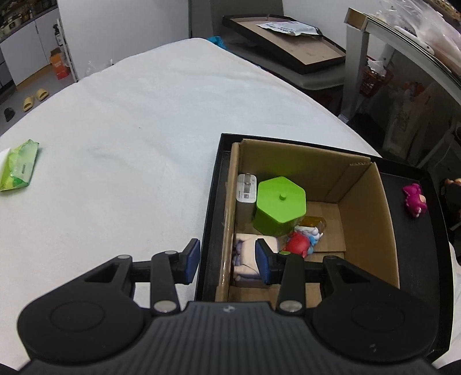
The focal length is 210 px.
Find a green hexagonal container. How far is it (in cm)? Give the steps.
Pixel: (281, 201)
Edge pixels: (256, 203), (306, 210)
Span in the image = sqrt((306 - 256)^2 + (210 - 203)^2) = 50 px
Physical span ≈ 5.0 cm
Distance = focal length * physical span / span in the image = 210 * 5.0 / 50 = 21.0 cm
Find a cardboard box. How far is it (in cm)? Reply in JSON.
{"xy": [343, 185], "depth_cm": 22.1}
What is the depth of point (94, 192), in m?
0.253
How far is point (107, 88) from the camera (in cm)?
39.0
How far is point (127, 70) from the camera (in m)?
0.433
